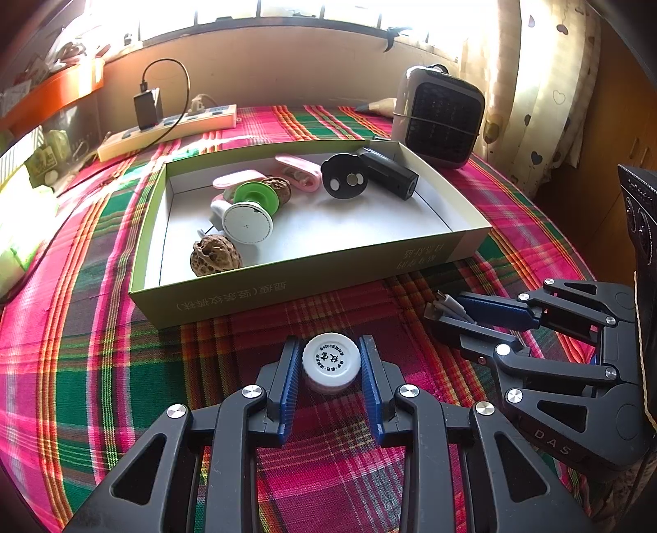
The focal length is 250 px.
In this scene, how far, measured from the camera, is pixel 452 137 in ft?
0.849

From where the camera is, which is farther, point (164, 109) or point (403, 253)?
point (164, 109)

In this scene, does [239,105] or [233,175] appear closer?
[233,175]

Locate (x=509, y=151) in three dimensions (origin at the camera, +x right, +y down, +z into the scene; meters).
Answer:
(0.621, -0.436, 0.623)

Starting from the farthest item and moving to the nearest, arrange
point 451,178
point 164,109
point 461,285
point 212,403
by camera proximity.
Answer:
1. point 164,109
2. point 451,178
3. point 461,285
4. point 212,403

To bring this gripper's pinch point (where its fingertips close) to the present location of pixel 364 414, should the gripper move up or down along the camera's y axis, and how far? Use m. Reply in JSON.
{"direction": "down", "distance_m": 0.032}

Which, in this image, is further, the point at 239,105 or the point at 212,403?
the point at 239,105

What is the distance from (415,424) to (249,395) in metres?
0.054

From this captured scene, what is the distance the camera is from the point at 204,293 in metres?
0.113

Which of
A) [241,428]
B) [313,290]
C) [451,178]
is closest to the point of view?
[241,428]

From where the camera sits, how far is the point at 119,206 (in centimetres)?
18.6

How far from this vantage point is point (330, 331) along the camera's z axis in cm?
13.8

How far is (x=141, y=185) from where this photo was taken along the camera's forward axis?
0.696 feet

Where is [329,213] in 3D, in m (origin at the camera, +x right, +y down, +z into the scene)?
(0.001, -0.053, 0.200)

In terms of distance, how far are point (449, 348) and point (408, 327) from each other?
0.098ft

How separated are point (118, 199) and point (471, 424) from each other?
33.3 centimetres

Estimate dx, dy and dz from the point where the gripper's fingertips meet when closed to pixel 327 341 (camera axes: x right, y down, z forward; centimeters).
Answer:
(0.0, -0.6, -1.7)

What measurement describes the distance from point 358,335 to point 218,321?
0.259 feet

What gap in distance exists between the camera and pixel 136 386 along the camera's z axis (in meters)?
0.099

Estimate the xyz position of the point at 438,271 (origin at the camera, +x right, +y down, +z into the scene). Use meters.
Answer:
(0.082, -0.005, 0.176)

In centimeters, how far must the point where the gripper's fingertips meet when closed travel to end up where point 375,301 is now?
4.2

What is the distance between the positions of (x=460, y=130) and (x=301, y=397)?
0.333 m

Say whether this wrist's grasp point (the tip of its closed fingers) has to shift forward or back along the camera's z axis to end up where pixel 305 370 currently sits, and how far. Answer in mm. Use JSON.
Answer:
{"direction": "back", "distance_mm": 26}

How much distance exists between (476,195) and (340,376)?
29.2 cm

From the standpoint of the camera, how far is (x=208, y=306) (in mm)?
122

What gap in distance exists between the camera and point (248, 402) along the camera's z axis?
7.2 cm

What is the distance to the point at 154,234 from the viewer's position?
0.139m
